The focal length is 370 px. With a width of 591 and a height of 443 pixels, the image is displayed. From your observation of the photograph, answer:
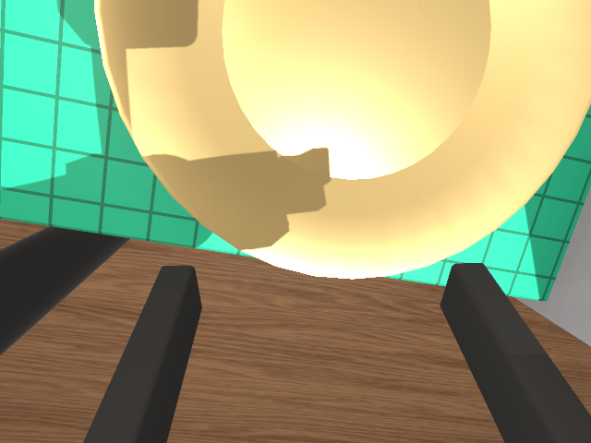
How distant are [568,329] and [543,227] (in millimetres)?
70

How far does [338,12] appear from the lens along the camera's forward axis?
201 mm

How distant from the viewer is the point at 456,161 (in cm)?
22.5

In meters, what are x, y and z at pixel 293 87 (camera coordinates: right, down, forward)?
(-0.001, -0.076, 0.208)

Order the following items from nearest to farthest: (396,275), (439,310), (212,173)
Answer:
(212,173) < (396,275) < (439,310)

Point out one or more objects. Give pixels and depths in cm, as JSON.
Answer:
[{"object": "plate", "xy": [349, 118], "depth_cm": 21.5}]

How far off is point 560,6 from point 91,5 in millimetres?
251

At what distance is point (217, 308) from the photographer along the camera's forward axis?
1.24 meters

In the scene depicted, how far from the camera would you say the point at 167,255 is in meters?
1.17

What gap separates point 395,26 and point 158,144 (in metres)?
0.14

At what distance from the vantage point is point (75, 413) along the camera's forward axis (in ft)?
4.16

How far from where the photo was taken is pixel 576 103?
0.21 metres

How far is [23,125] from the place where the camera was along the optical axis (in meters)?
0.20

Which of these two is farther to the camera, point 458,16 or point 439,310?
point 439,310

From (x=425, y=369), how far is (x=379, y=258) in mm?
1359

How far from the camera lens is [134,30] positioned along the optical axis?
17.9 centimetres

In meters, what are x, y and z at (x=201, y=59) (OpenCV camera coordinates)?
(-0.050, -0.086, 0.196)

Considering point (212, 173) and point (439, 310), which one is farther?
point (439, 310)
